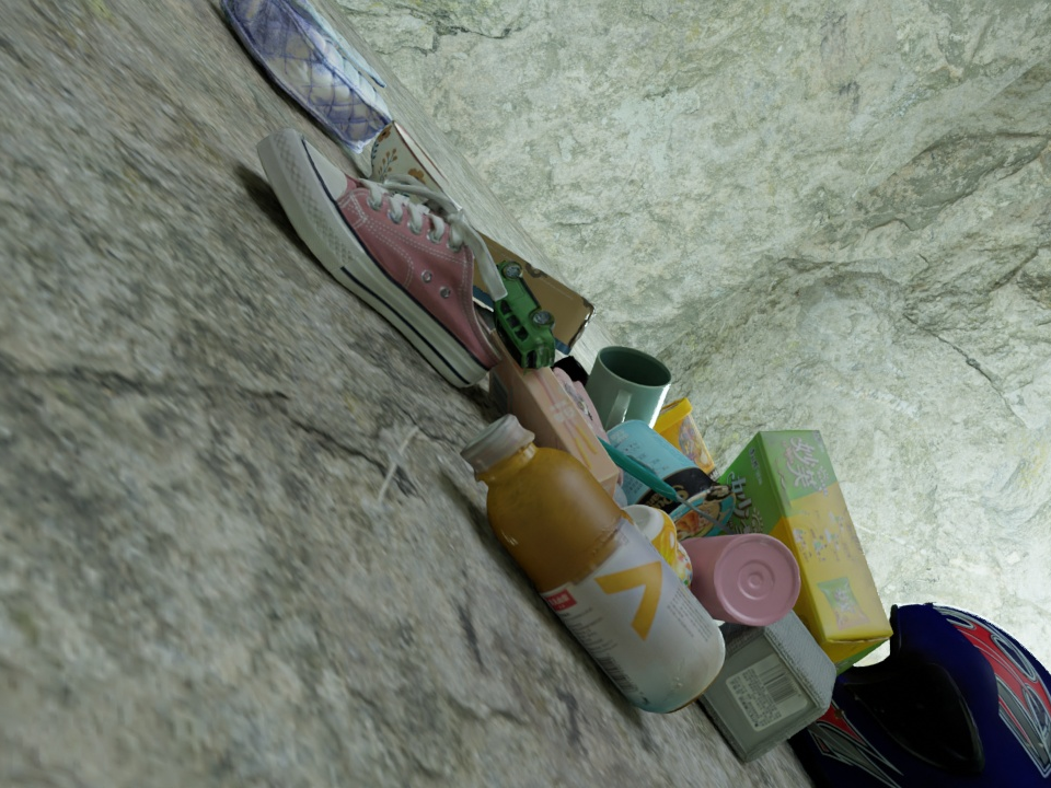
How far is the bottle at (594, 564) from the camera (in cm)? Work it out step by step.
Opposite edges: (484, 430), (703, 694)
Real span ~ 19.5 cm
Span in pixels = sqrt((703 - 484)**2 + (694 - 430)**2) = 343 px
Focal length ~ 1000 px
Distance = focal length * real span / span in pixels = 1000 * 19.5 / 343 = 56.9 cm
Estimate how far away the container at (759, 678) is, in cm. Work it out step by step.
Opposite edges: (705, 713), (813, 637)
Real span ~ 10.2 cm
Span in pixels = sqrt((813 - 705)**2 + (713 - 637)**2) = 132 px
Distance = focal length * real span / span in pixels = 1000 * 10.2 / 132 = 77.3 cm
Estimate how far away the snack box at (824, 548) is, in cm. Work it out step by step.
Opposite edges: (759, 431), (846, 668)
Real span ~ 23.6 cm
Span in pixels = sqrt((846 - 759)**2 + (668 - 431)**2) = 252 px
Distance = focal length * real span / span in pixels = 1000 * 23.6 / 252 = 93.7 cm
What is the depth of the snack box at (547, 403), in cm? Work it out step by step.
Opposite edges: (497, 363), (620, 482)
Real span ~ 13.2 cm
Span in pixels = sqrt((620 - 497)**2 + (482 - 363)**2) = 171 px
Distance = focal length * real span / span in pixels = 1000 * 13.2 / 171 = 77.2 cm
